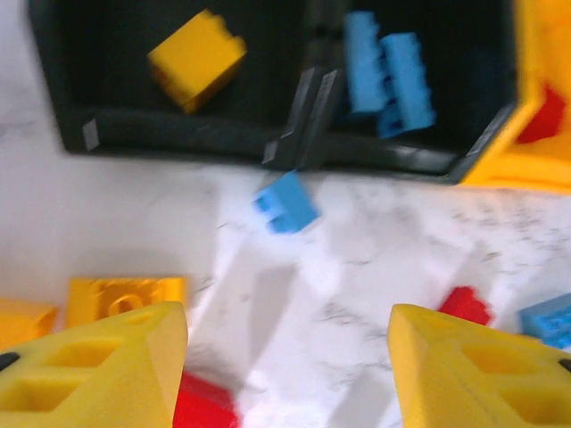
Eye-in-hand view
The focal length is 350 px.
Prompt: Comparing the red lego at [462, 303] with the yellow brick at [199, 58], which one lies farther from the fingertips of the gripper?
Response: the red lego

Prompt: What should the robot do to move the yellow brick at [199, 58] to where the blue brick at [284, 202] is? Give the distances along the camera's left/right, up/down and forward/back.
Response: right by 46 millimetres, then down by 78 millimetres, then forward by 11 millimetres

